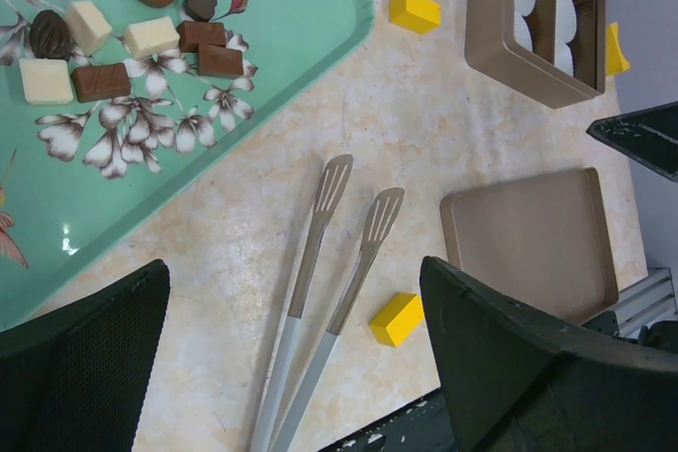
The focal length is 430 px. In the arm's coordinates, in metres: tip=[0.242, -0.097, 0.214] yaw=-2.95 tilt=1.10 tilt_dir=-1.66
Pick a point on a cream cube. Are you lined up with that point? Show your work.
Cream cube: at (151, 37)
Going straight down, the gripper lands at: (167, 274)
Error right in the image ≈ -0.026 m
Error up in the image ≈ 0.168 m
Image right, in the arm's axes = (cos(yaw), sin(yaw)) = (cos(-2.95), sin(-2.95)) = (-0.982, -0.190)
Image up, in the arm's axes = (-sin(yaw), cos(yaw)) = (0.190, -0.982)
Move = error right × image right + error up × image up = -0.026 × (-0.982, -0.190) + 0.168 × (0.190, -0.982) = (0.057, -0.160) m
Goal = tip + move = (0.242, -0.097) + (0.057, -0.160) = (0.299, -0.257) m
Length of the move = √(0.057² + (-0.160)²) = 0.170 m
Lined up (within 0.02 m)? 0.170 ≥ 0.02, so no
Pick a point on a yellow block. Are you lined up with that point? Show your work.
Yellow block: at (394, 322)
Going straight down, the gripper lands at: (167, 274)
Error right in the image ≈ 0.205 m
Error up in the image ≈ -0.042 m
Image right, in the arm's axes = (cos(yaw), sin(yaw)) = (cos(-2.95), sin(-2.95)) = (-0.982, -0.190)
Image up, in the arm's axes = (-sin(yaw), cos(yaw)) = (0.190, -0.982)
Move = error right × image right + error up × image up = 0.205 × (-0.982, -0.190) + (-0.042) × (0.190, -0.982) = (-0.209, 0.002) m
Goal = tip + move = (0.242, -0.097) + (-0.209, 0.002) = (0.033, -0.095) m
Length of the move = √((-0.209)² + 0.002²) = 0.209 m
Lined up (within 0.02 m)? 0.209 ≥ 0.02, so no
